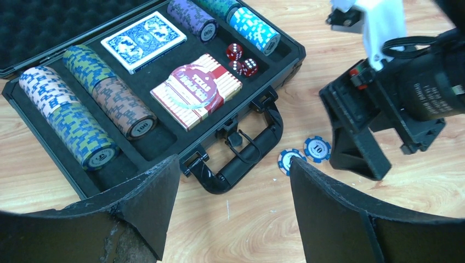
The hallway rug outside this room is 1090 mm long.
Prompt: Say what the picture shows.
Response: The picture shows an open black case of poker chips, playing cards and red dice on a wooden surface, with dark gripper parts at the edges.

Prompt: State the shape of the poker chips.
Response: The poker chips are round, flat discs.

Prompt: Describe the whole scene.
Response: An open black case with a carrying handle sits on a light wooden surface, holding stacks of colored poker chips, two decks of cards and some red dice. Two loose chips lie on the wood outside the case. Dark gripper fingers reach in from the bottom, and a black mechanical device is at the right.

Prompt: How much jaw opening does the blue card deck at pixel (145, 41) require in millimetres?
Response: Something like 89 mm.

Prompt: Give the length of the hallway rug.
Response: 1090 mm

